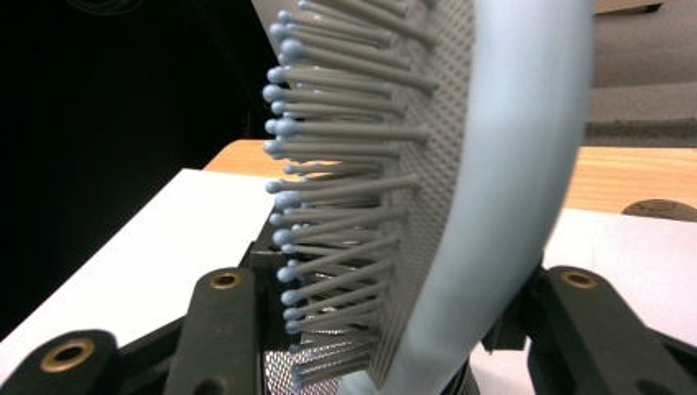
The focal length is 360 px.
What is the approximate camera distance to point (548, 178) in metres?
0.048

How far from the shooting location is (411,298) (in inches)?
2.78

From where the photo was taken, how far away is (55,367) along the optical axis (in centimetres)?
5.2

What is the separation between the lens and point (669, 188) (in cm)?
26.7

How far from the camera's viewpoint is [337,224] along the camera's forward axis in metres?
0.074

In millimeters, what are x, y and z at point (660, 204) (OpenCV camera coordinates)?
(230, 6, 261)

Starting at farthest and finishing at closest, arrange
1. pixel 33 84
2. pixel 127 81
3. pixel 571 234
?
1. pixel 127 81
2. pixel 33 84
3. pixel 571 234

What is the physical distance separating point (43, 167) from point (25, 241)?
20.9 cm

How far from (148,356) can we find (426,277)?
0.171 feet

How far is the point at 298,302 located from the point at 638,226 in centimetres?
25.5

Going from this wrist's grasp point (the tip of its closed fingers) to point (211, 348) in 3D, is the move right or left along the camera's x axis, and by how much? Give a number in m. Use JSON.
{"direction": "left", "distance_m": 0.030}

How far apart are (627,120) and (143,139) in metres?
1.592

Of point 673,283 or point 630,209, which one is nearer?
point 673,283

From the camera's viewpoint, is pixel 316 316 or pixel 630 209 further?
pixel 630 209

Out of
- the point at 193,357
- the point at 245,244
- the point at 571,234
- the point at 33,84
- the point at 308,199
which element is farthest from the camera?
the point at 33,84

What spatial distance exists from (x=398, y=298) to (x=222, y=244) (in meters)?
0.333

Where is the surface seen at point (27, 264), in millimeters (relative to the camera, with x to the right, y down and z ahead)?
(-888, 186, 983)

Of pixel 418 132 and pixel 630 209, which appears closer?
pixel 418 132

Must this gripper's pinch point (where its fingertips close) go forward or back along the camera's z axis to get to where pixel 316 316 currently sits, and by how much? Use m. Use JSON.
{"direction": "back", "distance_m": 0.032}

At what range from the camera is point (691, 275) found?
203 millimetres

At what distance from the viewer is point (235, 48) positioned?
1281mm

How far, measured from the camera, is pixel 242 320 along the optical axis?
6.1 cm

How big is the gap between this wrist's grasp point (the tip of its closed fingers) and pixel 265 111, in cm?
139.0

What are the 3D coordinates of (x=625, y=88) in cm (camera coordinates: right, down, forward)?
(97.7, -38.3, 124.7)

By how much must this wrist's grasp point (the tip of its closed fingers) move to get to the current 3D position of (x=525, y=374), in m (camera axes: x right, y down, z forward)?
(0.090, 0.092, 0.085)

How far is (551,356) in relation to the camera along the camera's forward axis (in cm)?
6.6

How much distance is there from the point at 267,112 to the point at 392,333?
143.0cm
